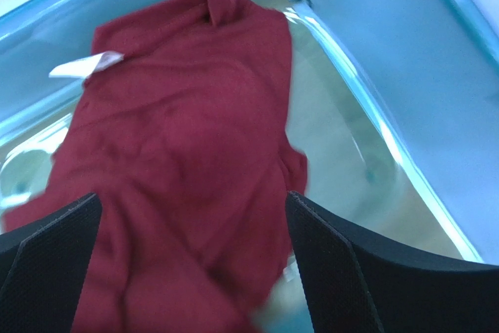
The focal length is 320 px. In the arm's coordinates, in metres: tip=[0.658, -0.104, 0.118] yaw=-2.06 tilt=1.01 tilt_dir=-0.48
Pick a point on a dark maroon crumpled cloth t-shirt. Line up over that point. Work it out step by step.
Dark maroon crumpled cloth t-shirt: at (182, 155)
Where the gripper would land: (198, 202)
Offset right in the picture ≈ -0.009 m
Offset up in the picture ≈ 0.030 m
Picture right, in the arm's axes = (cos(yaw), sin(yaw)) = (cos(-2.06), sin(-2.06)) = (-0.470, -0.883)
Picture up, in the arm's axes = (-sin(yaw), cos(yaw)) = (0.883, -0.470)
Move = offset right · picture right + offset up · picture up = -0.009 · (-0.470, -0.883) + 0.030 · (0.883, -0.470) = (0.031, -0.006) m
Goal = tip + move = (0.658, -0.104) + (0.031, -0.006) = (0.689, -0.110) m
Length of the move = √(0.031² + (-0.006)²) = 0.032 m
Lined up before the move (within 0.02 m)? 0.032 ≥ 0.02, so no
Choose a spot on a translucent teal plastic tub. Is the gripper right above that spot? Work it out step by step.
Translucent teal plastic tub: at (397, 81)
Where the gripper would land: (198, 202)
Offset right in the picture ≈ 0.141 m
Offset up in the picture ≈ 0.083 m
Picture right, in the arm's axes = (cos(yaw), sin(yaw)) = (cos(-2.06), sin(-2.06)) = (-0.470, -0.883)
Picture up, in the arm's axes = (-sin(yaw), cos(yaw)) = (0.883, -0.470)
Move = offset right · picture right + offset up · picture up = 0.141 · (-0.470, -0.883) + 0.083 · (0.883, -0.470) = (0.007, -0.164) m
Goal = tip + move = (0.658, -0.104) + (0.007, -0.164) = (0.665, -0.268) m
Length of the move = √(0.007² + (-0.164)²) = 0.164 m
Lined up (within 0.02 m)? 0.164 ≥ 0.02, so no
